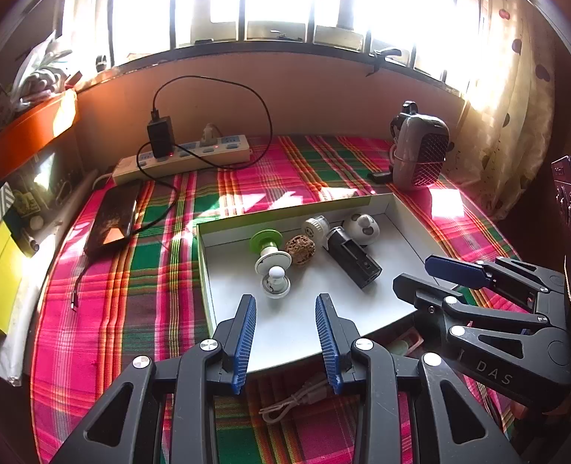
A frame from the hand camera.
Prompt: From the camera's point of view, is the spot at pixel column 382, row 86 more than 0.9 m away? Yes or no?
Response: no

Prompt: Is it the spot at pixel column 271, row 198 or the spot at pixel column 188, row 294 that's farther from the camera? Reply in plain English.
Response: Checking the spot at pixel column 271, row 198 against the spot at pixel column 188, row 294, the farther from the camera turns out to be the spot at pixel column 271, row 198.

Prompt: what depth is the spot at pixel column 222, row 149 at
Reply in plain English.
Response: The camera sees the spot at pixel column 222, row 149 at a depth of 0.363 m.

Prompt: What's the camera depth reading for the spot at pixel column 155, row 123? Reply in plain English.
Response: In camera coordinates, the spot at pixel column 155, row 123 has a depth of 0.306 m.

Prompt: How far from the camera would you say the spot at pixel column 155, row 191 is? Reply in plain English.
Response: The spot at pixel column 155, row 191 sits 0.319 m from the camera.

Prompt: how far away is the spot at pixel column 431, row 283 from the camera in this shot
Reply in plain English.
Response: Looking through the camera, the spot at pixel column 431, row 283 is about 0.120 m away.

